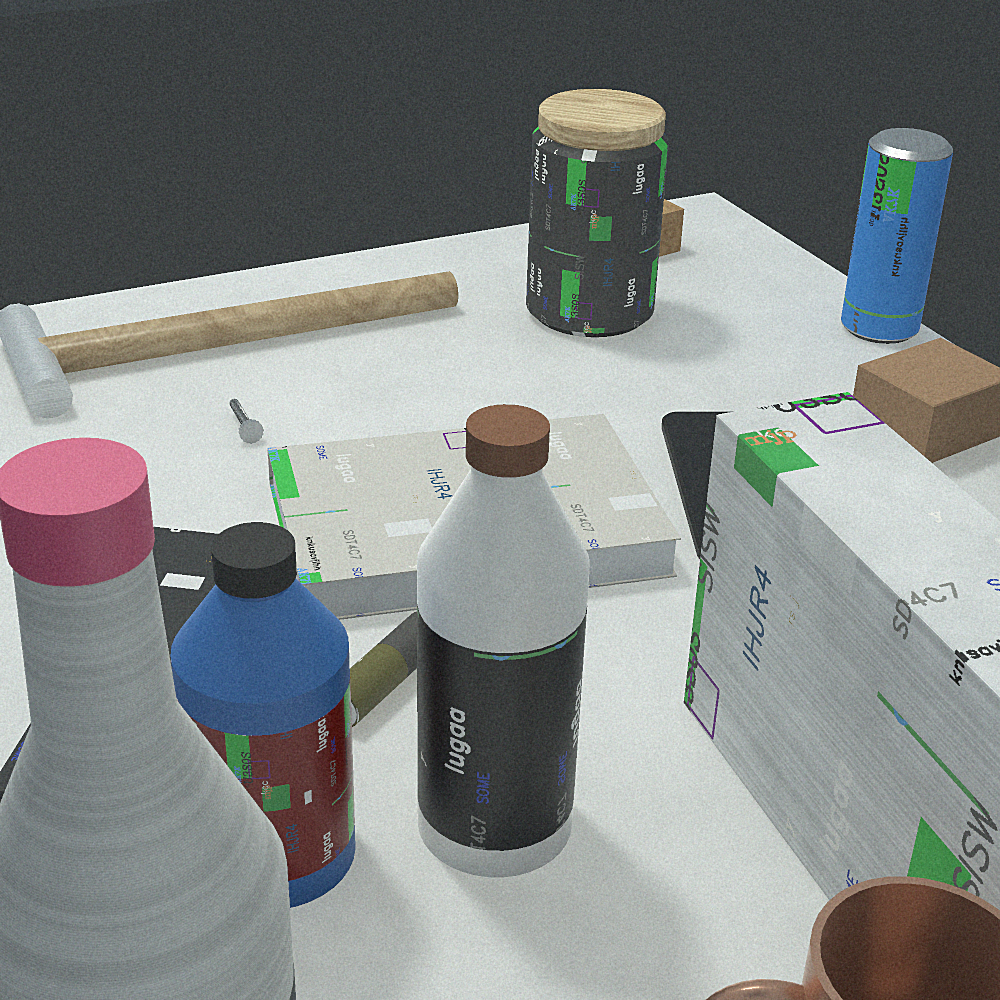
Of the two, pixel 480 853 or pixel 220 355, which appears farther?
pixel 220 355

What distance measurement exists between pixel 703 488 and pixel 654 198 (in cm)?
23.1

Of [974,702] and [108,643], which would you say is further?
[974,702]

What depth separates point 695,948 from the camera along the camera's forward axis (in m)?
0.60

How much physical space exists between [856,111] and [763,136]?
1.208ft

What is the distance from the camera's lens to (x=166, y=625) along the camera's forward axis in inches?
27.72

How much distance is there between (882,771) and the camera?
571 millimetres

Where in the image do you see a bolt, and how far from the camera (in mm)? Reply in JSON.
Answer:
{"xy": [247, 425], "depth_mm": 912}

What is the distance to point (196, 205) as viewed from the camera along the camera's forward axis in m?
3.63

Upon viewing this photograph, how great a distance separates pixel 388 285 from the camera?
3.448ft

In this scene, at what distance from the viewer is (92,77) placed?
4412 millimetres

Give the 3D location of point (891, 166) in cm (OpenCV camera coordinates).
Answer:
(24.7, -21.1, 98.8)

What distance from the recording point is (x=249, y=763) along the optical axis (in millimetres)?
574

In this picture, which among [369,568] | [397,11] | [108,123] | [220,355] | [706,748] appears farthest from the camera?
[397,11]

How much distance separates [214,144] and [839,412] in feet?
11.65

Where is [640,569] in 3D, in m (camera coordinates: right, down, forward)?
(0.073, 0.036, 0.809)

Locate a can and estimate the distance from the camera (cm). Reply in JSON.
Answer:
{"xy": [895, 234], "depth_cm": 100.8}

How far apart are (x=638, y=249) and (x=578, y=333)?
0.227ft

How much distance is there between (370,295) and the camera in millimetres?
1043
